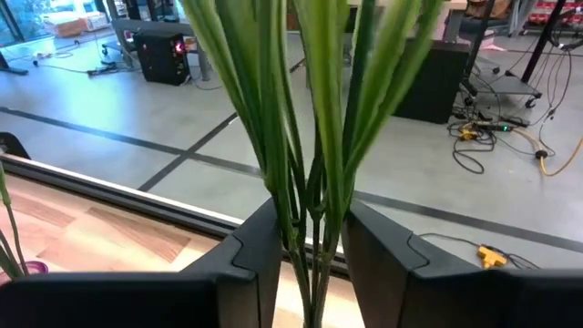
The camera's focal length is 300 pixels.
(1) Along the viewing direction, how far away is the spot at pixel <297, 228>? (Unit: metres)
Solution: The camera is separated from the spot at pixel <297, 228> by 0.099 metres.
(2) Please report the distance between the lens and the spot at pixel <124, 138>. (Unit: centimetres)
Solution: From the viewpoint of this photo, the spot at pixel <124, 138> is 222.5 centimetres away.
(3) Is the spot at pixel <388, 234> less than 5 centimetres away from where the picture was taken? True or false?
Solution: false
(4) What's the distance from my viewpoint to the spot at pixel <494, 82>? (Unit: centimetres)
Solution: The estimated depth of the spot at pixel <494, 82> from the camera is 279.4 centimetres.
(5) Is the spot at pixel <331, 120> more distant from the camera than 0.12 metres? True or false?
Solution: false
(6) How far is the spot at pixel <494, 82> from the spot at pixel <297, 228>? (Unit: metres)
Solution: A straight line from the spot at pixel <494, 82> to the spot at pixel <297, 228> would be 3.415 metres long.
